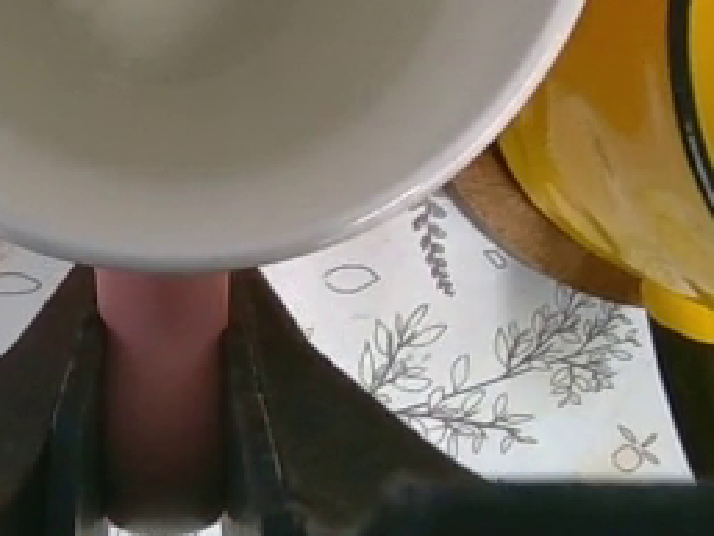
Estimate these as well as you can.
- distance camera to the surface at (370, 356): 221 millimeters.
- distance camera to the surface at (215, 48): 136 millimeters.
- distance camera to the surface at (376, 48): 119 millimeters.
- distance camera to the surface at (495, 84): 101 millimeters.
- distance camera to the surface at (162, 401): 118 millimeters.
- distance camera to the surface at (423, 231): 219 millimeters.
